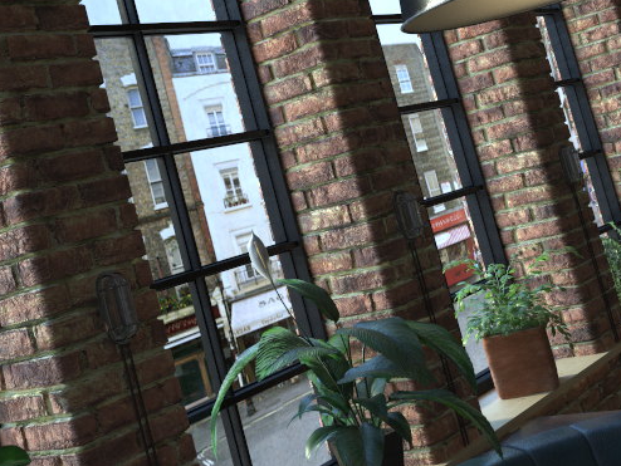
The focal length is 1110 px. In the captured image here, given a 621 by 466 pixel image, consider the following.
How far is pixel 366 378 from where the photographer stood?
2.96 meters

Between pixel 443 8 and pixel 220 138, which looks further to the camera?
pixel 220 138

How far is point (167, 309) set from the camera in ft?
9.44

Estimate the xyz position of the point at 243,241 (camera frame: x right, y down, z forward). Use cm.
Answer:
(-19, 2, 317)

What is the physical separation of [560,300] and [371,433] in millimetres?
1622

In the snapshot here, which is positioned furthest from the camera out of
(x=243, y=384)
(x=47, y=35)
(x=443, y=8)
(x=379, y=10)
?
(x=379, y=10)

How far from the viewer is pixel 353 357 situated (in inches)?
129

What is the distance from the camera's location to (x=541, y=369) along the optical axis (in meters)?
3.77

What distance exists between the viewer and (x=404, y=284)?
325 centimetres

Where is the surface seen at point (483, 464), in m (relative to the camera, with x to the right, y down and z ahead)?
(0.45, 0.60, 3.08)

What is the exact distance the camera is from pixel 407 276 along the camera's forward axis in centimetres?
328

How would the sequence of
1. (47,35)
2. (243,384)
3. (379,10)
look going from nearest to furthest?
(47,35)
(243,384)
(379,10)

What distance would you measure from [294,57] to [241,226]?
0.52 m

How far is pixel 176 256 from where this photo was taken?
294 cm

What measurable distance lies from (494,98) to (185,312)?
1.79 meters

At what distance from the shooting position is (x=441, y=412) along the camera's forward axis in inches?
129

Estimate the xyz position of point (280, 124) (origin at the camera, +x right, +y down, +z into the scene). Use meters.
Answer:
(-0.09, -0.32, 3.29)

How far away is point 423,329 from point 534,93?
1.55 meters

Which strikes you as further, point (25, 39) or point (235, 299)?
point (235, 299)

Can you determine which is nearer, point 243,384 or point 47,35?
point 47,35

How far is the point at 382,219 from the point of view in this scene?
127 inches

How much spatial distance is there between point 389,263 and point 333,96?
50 cm

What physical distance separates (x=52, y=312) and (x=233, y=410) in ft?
2.92
